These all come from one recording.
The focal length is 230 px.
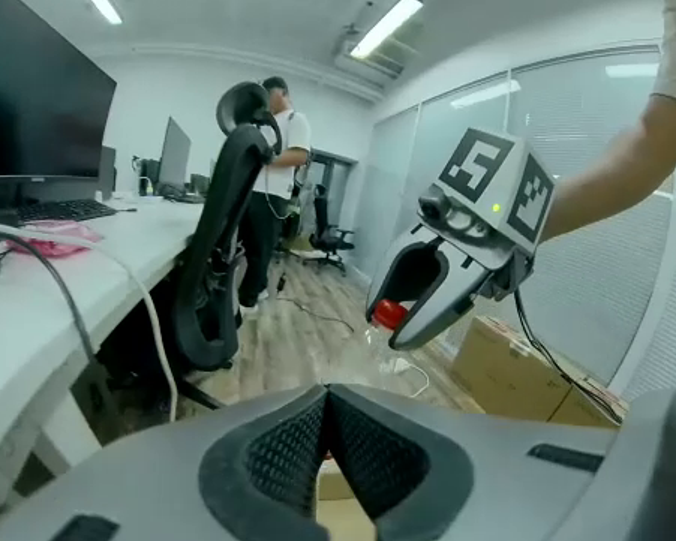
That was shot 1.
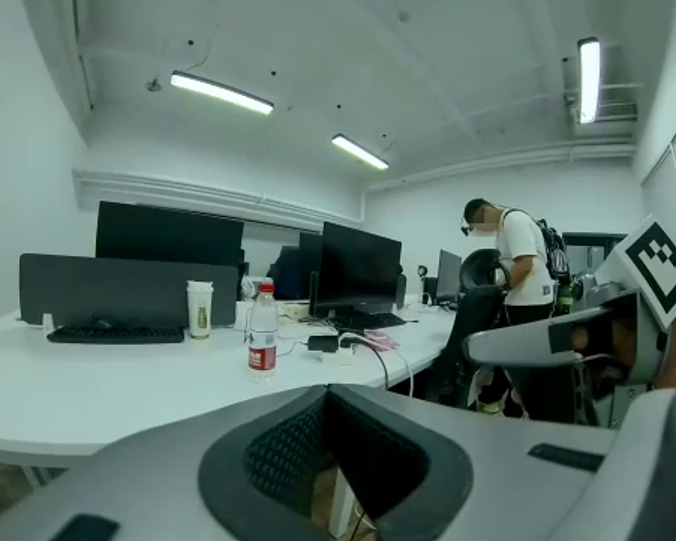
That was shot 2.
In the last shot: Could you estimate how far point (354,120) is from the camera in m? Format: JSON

{"value_m": 3.21}

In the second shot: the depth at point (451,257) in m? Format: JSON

{"value_m": 1.78}

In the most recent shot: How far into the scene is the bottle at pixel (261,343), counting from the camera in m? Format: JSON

{"value_m": 0.45}

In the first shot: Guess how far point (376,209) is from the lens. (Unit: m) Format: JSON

{"value_m": 3.05}

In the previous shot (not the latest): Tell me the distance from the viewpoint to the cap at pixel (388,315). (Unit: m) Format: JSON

{"value_m": 0.20}

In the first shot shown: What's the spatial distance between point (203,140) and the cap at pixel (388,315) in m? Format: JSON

{"value_m": 3.47}

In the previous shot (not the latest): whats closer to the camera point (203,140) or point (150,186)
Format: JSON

{"value": "point (150,186)"}

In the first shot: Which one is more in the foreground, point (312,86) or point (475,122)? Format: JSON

{"value": "point (475,122)"}

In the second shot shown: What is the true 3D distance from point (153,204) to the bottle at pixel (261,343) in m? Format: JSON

{"value_m": 3.26}

